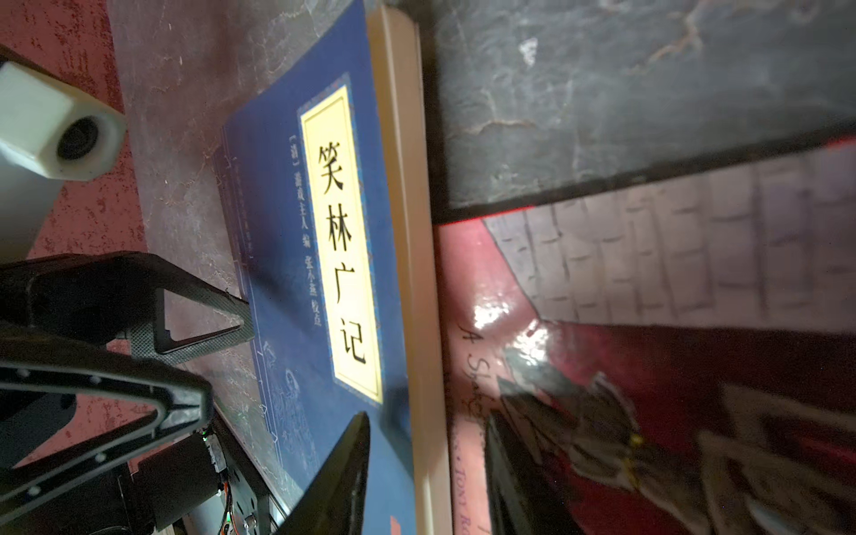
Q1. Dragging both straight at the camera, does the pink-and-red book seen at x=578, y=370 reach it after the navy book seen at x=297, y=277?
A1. no

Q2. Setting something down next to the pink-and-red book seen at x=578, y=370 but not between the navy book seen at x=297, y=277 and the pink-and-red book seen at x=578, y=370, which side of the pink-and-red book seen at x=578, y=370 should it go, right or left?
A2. right

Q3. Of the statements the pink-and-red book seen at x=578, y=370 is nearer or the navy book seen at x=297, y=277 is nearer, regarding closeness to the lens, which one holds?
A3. the pink-and-red book is nearer

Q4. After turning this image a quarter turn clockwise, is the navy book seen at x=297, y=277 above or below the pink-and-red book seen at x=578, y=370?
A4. above

